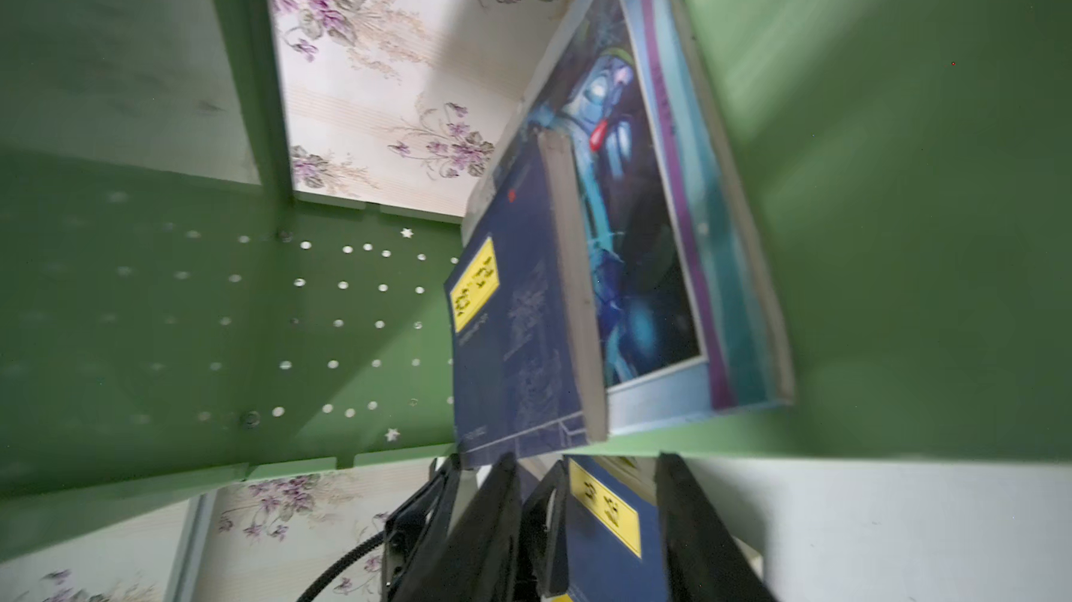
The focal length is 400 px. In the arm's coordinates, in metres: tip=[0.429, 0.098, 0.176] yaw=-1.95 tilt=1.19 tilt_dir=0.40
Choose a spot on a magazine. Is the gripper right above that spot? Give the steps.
Magazine: pixel (653, 236)
Spot straight below the gripper: (703, 453)
Gap right in the picture ≈ -0.010 m
Gap up in the picture ≈ 0.062 m
Picture right, in the arm's axes = (cos(yaw), sin(yaw)) = (cos(-1.95), sin(-1.95)) = (-0.370, -0.929)
Picture up, in the arm's axes = (-sin(yaw), cos(yaw)) = (0.929, -0.370)
Move = gap right * picture right + gap up * picture up = -0.010 * (-0.370, -0.929) + 0.062 * (0.929, -0.370) = (0.061, -0.014) m
New position = tip + move = (0.429, 0.098) + (0.061, -0.014) = (0.490, 0.084) m
Length of the move = sqrt(0.061^2 + (-0.014)^2) = 0.063 m
Lined up (within 0.02 m)? 0.063 >= 0.02, so no
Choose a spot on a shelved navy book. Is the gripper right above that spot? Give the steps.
Shelved navy book: pixel (517, 336)
Spot straight below the gripper: (703, 453)
Gap right in the picture ≈ -0.104 m
Gap up in the picture ≈ 0.035 m
Picture right, in the arm's axes = (cos(yaw), sin(yaw)) = (cos(-1.95), sin(-1.95)) = (-0.370, -0.929)
Picture up, in the arm's axes = (-sin(yaw), cos(yaw)) = (0.929, -0.370)
Move = gap right * picture right + gap up * picture up = -0.104 * (-0.370, -0.929) + 0.035 * (0.929, -0.370) = (0.071, 0.084) m
New position = tip + move = (0.429, 0.098) + (0.071, 0.084) = (0.500, 0.182) m
Length of the move = sqrt(0.071^2 + 0.084^2) = 0.110 m
Lined up (within 0.02 m)? 0.110 >= 0.02, so no
